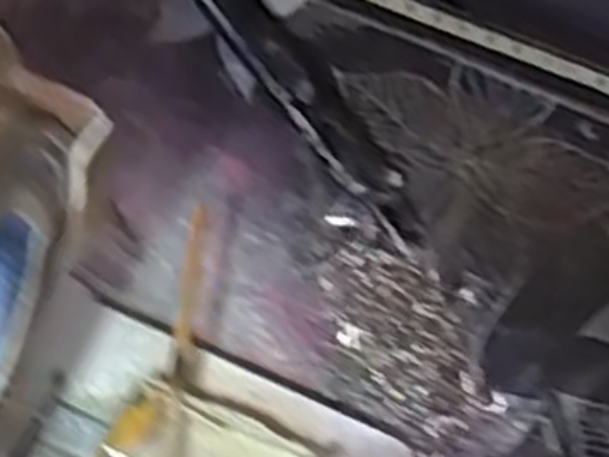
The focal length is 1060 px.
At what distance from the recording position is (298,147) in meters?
0.353

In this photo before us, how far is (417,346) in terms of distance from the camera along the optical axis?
1.099 feet

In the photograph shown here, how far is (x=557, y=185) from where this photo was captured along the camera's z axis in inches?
14.04

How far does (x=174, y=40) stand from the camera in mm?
364

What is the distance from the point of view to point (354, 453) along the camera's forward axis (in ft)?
1.012

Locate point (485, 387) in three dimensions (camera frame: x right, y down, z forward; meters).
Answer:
(0.056, 0.050, 0.334)

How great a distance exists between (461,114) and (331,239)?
0.063 meters

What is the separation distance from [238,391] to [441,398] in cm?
6.6

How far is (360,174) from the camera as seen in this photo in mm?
342

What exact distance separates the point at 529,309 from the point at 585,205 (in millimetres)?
41

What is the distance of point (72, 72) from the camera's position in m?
0.357

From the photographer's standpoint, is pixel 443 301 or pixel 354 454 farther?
pixel 443 301

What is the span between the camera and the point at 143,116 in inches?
13.85

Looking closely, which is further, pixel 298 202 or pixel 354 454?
pixel 298 202

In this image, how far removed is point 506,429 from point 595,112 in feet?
0.367

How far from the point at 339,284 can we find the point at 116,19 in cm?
12.0

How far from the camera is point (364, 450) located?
309 mm

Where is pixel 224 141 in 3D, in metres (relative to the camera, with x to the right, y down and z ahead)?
(-0.027, -0.029, 0.354)

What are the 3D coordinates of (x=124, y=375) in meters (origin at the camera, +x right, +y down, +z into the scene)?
(-0.053, 0.043, 0.309)

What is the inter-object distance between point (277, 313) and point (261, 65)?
81mm
